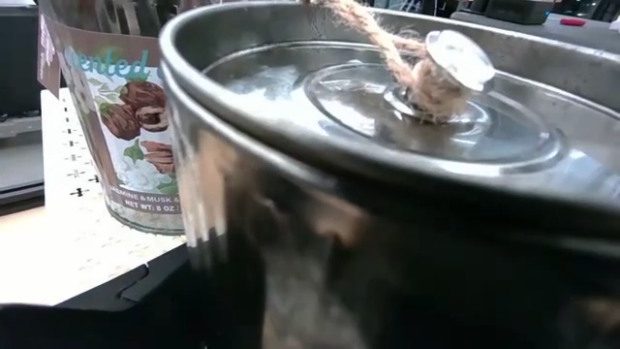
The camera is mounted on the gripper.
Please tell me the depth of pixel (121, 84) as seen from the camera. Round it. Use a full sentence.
In this image, the depth of pixel (121, 84) is roughly 9 centimetres.
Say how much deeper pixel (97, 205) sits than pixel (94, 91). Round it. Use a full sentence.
Pixel (97, 205) is more remote from the camera than pixel (94, 91) by 4 centimetres.
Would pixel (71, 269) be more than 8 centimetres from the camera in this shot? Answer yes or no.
Yes.
